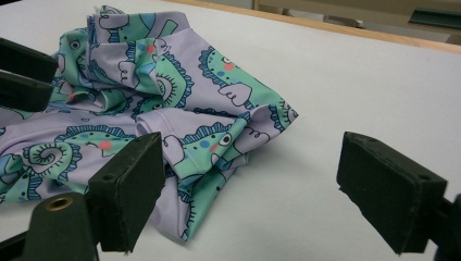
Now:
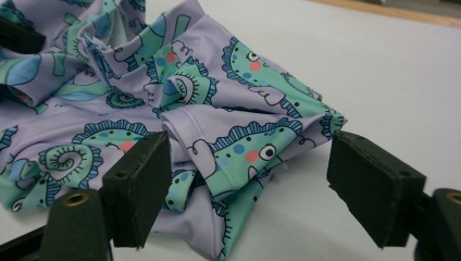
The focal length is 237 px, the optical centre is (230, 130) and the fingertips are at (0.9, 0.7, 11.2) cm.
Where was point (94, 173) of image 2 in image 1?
[73, 167]
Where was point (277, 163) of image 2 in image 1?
[237, 155]
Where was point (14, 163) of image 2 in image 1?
[0, 159]
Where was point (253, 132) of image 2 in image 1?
[217, 131]
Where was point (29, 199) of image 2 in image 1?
[12, 192]
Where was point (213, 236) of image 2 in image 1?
[177, 219]
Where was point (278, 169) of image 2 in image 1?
[239, 162]
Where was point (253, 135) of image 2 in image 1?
[217, 133]
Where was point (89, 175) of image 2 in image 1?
[68, 168]
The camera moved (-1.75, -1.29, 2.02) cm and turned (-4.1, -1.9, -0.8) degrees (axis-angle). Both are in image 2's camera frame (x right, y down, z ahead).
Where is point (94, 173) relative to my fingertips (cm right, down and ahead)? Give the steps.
Match in image 1: (73, 167)
Lens distortion: small
With the camera's turn undone = (73, 167) rotated by (4.1, 1.9, 0.8) degrees = (85, 147)
Disparity in y = 147 - 173 = -26 px
Pixels from centre = 147 - 130 = 17 px
Depth = (focal length * move down - pixels from centre * move ahead) / disparity = (237 * (-1.29) - 17 * 2.02) / (-26) = (-305.73 - 34.34) / (-26) = -340.07 / (-26) = 13.1 cm
Right of the camera = (x - centre x) * depth / focal length = (94 - 230) * 13.1 / 237 = -7.5 cm
Down from the camera = (y - centre y) * depth / focal length = (173 - 130) * 13.1 / 237 = 2.4 cm
From the fingertips = (right, down, depth) - fingertips = (-7.5, 2.4, 13.1) - (0.9, 0.7, 11.2) = (-8.4, 1.7, 1.9) cm
Between the fingers? no
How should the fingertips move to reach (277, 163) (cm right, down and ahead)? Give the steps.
Match in image 1: (237, 155)
Lens distortion: small
With the camera's turn undone = (237, 155) rotated by (4.1, 1.9, 0.8) degrees = (245, 138)
Disparity in x = 245 - 277 = -32 px
Pixels from centre = 245 - 230 = 15 px
Depth = (focal length * move right - pixels from centre * move ahead) / disparity = (237 * (-1.75) - 15 * 2.02) / (-32) = (-414.75 - 30.3) / (-32) = -445.05 / (-32) = 13.9 cm
Right of the camera = (x - centre x) * depth / focal length = (277 - 230) * 13.9 / 237 = 2.8 cm
Down from the camera = (y - centre y) * depth / focal length = (163 - 130) * 13.9 / 237 = 1.9 cm
From the fingertips = (right, down, depth) - fingertips = (2.8, 1.9, 13.9) - (0.9, 0.7, 11.2) = (1.9, 1.2, 2.7) cm
Between the fingers? no
